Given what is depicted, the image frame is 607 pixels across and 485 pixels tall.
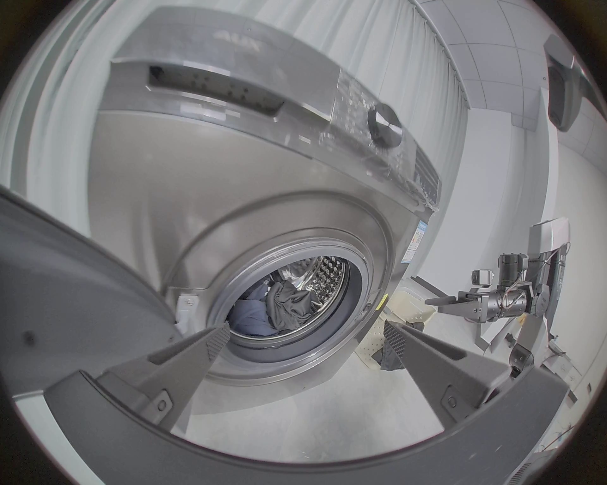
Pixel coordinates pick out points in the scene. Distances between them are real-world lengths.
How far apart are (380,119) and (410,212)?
0.201 meters

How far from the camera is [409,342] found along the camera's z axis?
67mm

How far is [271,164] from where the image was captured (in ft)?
0.482

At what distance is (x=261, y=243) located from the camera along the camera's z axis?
0.191 m

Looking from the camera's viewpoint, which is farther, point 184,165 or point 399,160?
point 399,160

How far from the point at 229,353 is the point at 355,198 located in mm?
329

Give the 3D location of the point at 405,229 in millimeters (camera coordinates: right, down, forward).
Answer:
(217, -26, 313)

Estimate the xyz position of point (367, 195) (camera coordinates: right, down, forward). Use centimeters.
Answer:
(9.1, -6.6, 22.1)

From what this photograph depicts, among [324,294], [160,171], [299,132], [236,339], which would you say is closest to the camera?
[160,171]

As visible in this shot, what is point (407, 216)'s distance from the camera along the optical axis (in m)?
0.295

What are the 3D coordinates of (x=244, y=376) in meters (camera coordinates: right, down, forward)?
(-0.130, 0.301, 0.291)

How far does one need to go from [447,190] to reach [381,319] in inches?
77.44

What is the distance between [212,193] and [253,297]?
43.0cm

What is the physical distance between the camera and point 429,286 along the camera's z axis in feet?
6.231

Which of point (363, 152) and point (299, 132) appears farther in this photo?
point (363, 152)

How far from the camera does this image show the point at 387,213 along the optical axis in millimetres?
260

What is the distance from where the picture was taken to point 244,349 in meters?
0.317

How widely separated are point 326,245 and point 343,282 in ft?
0.677

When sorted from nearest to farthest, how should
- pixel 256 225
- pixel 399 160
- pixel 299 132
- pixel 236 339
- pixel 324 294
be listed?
1. pixel 299 132
2. pixel 256 225
3. pixel 399 160
4. pixel 236 339
5. pixel 324 294

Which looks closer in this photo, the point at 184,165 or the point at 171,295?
the point at 184,165

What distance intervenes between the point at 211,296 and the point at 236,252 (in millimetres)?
70

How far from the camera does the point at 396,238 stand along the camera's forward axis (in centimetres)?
31.1

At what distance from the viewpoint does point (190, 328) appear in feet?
0.602
